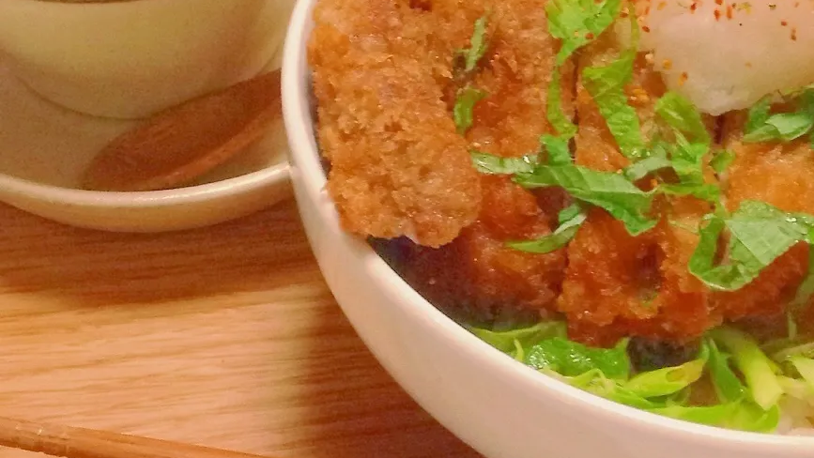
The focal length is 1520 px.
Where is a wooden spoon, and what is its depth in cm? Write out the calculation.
Position in the image: (187, 138)
Edge pixels: (84, 187), (279, 95)
Apparent size = √((279 − 84)² + (187 − 95)²) = 216 px
True size ≈ 4.6 cm
Depth = focal length × true size / apparent size = 1520 × 4.6 / 216 = 32.4 cm
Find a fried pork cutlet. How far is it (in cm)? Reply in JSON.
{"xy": [510, 134], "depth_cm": 28.1}
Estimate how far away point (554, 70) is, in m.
0.286
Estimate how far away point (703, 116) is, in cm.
28.1
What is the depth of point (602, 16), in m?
0.286
